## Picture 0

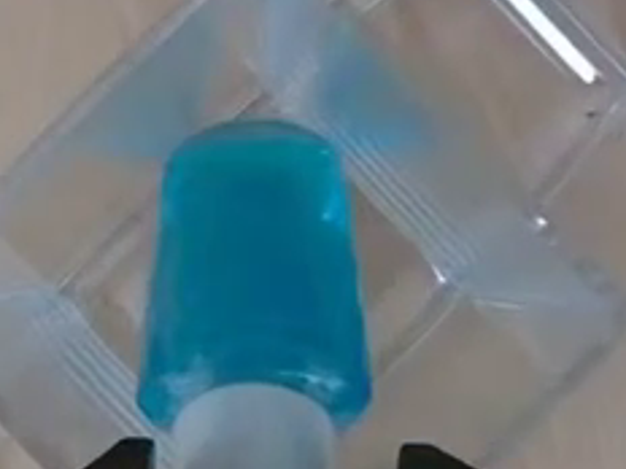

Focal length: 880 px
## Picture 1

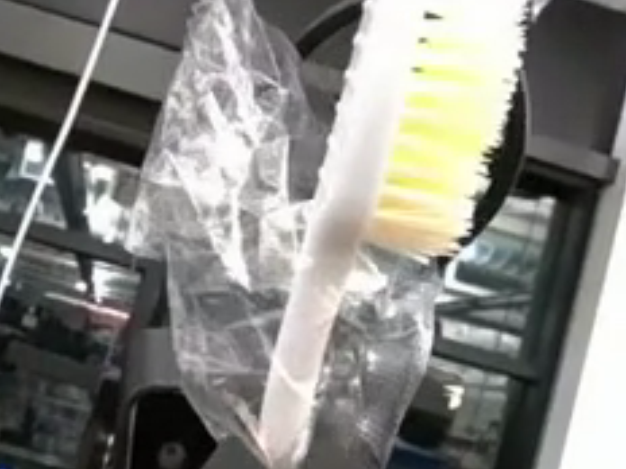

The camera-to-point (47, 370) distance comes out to 327 centimetres.
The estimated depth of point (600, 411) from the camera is 341 centimetres.
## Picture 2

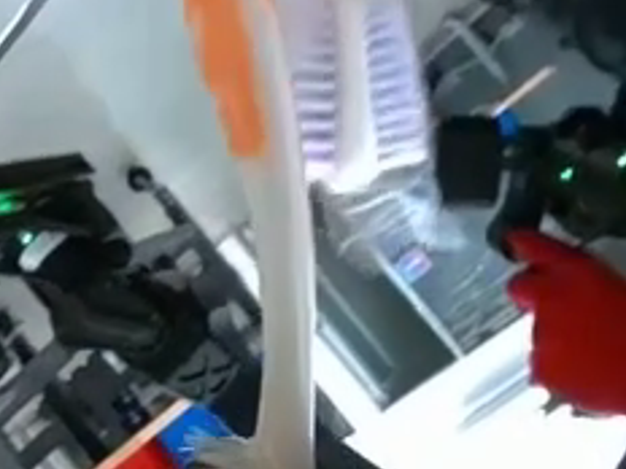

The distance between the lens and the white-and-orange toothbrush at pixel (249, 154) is 10 centimetres.
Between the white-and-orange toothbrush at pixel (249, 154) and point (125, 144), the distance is 342 centimetres.
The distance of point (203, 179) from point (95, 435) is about 139 centimetres.
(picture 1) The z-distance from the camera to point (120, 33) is 338 centimetres.
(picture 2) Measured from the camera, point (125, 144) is 342 centimetres away.
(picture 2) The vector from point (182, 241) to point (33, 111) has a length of 140 centimetres.
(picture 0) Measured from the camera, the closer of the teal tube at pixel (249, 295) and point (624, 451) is the teal tube at pixel (249, 295).
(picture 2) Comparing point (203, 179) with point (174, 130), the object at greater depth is point (203, 179).
